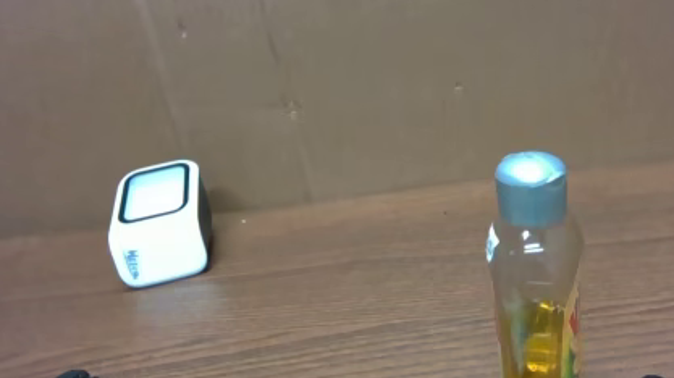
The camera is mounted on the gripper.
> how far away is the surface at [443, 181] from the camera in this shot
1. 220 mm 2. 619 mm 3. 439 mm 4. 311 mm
2. 619 mm
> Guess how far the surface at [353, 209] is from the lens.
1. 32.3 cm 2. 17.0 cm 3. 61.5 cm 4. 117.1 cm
3. 61.5 cm
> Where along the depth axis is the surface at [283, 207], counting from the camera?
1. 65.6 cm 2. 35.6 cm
1. 65.6 cm
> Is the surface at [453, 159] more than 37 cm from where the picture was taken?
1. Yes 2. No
1. Yes
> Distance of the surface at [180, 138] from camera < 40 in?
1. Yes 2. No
1. Yes
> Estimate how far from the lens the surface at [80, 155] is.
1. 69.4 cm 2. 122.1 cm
1. 69.4 cm
